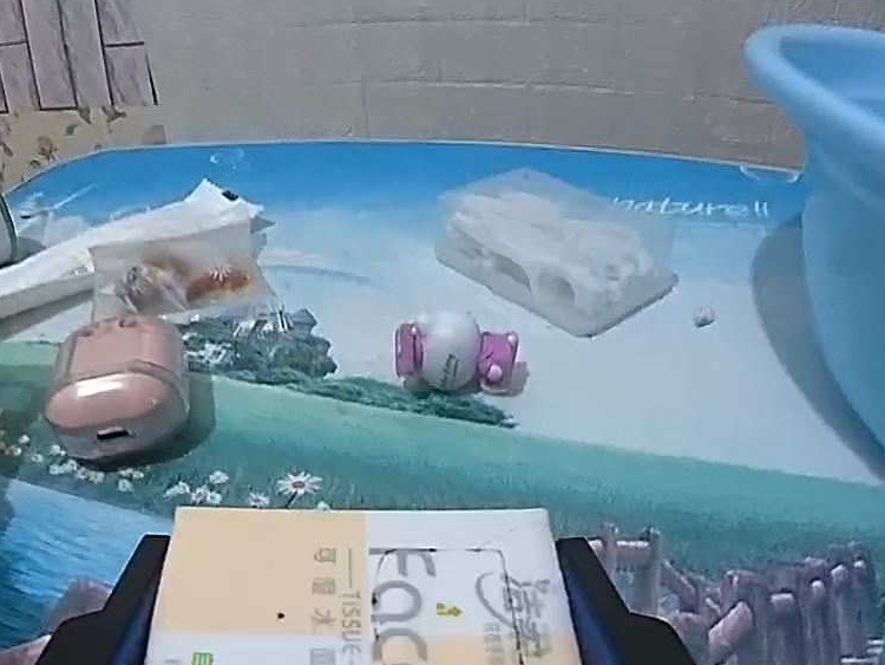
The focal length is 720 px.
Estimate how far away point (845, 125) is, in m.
0.116
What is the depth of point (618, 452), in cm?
18.2
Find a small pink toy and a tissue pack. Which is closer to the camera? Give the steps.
Small pink toy: pixel (443, 351), depth ≈ 19.7 cm
Tissue pack: pixel (358, 660), depth ≈ 9.0 cm
Comparison: 9.0 < 19.7
Closer: tissue pack
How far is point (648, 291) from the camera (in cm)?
23.7
